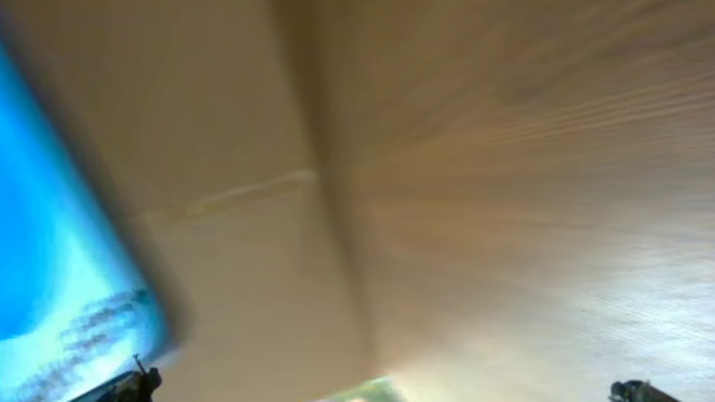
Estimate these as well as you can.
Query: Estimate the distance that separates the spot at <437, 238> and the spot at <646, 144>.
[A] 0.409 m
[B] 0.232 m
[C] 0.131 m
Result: [B]
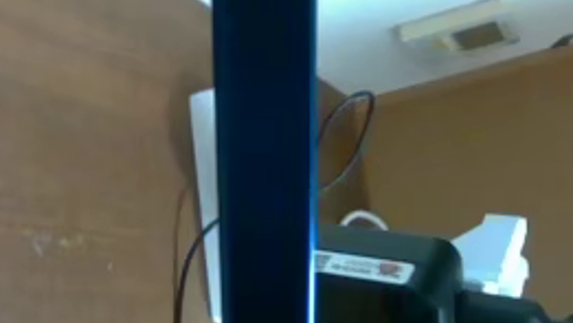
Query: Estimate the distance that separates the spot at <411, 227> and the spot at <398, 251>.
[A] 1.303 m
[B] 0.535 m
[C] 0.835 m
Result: [C]
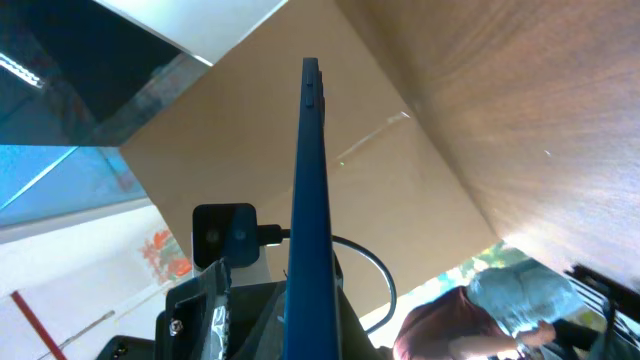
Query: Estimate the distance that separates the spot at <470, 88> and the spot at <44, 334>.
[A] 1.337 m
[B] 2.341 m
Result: [B]
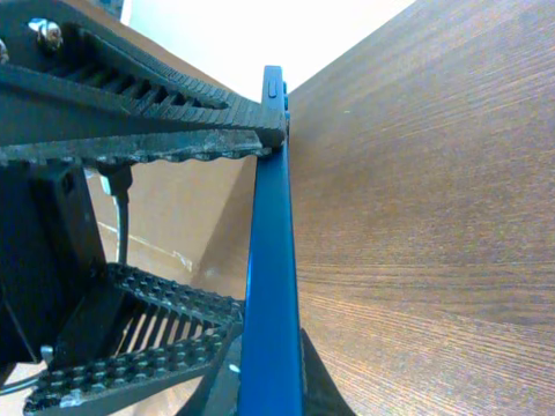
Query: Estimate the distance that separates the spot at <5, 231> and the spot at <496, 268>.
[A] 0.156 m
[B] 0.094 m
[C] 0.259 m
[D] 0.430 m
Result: [C]
